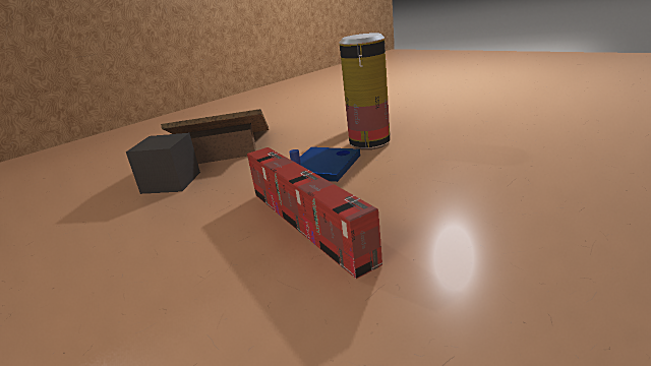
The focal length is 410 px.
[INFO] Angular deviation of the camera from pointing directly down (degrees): 65
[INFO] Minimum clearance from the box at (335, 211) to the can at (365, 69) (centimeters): 13
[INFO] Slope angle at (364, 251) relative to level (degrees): 90
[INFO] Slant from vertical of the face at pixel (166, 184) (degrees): 0
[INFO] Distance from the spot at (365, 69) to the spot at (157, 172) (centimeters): 26
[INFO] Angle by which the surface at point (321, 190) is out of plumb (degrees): 90
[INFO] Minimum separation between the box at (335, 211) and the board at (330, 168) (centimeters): 3
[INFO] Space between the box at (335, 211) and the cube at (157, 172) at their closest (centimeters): 10
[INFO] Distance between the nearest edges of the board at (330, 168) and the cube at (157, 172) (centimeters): 12
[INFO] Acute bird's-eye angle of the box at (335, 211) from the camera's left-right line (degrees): 58
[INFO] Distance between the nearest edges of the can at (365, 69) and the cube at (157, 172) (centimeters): 19
